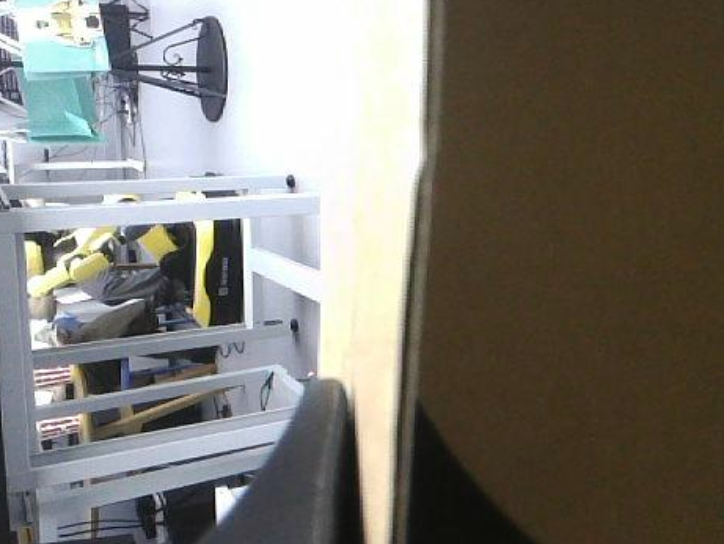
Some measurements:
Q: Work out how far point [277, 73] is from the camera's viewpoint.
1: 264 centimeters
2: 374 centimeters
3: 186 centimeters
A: 1
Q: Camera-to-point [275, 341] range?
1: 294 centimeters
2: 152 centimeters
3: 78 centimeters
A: 1
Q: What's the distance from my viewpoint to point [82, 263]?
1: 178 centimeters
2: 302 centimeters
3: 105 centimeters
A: 2
